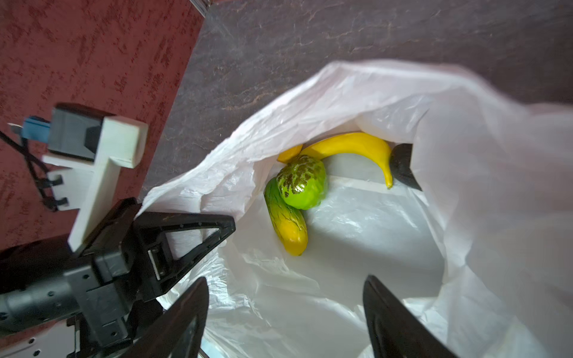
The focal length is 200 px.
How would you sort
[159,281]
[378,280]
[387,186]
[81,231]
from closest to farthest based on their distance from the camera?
[378,280], [81,231], [159,281], [387,186]

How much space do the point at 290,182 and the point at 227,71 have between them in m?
0.380

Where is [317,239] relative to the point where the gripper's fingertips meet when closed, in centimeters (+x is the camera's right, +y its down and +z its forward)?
(5.7, 4.9, 23.2)

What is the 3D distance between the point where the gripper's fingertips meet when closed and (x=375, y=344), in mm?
44

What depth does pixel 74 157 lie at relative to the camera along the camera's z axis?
0.142 m

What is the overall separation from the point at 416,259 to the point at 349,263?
85mm

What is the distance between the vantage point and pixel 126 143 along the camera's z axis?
0.509 ft

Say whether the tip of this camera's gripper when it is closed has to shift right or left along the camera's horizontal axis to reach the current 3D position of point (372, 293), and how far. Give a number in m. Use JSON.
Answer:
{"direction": "right", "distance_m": 0.039}

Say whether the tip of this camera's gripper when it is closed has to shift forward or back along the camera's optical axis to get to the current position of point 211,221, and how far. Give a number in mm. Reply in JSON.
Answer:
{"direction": "forward", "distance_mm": 80}

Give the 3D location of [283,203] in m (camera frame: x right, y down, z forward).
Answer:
(0.001, 0.042, 0.310)

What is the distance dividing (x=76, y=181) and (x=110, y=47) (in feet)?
1.790

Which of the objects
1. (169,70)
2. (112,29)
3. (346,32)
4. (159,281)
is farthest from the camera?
(169,70)

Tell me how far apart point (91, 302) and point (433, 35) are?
1.617 feet

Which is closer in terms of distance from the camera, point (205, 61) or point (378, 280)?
point (378, 280)

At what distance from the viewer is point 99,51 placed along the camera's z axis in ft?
1.613

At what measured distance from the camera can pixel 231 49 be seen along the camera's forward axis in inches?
21.00

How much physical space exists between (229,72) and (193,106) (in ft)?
0.442

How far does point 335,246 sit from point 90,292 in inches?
10.91

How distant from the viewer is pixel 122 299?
13.8 cm

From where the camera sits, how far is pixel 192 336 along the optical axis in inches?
3.19

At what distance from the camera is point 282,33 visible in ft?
1.514

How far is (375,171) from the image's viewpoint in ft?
1.016

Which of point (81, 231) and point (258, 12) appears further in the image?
point (258, 12)

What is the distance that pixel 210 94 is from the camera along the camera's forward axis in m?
0.531

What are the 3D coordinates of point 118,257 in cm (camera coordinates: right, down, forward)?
(-10.7, 5.1, 13.0)

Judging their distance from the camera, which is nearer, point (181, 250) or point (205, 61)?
point (181, 250)

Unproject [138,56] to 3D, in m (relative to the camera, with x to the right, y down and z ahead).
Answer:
(-0.401, -0.305, 0.559)
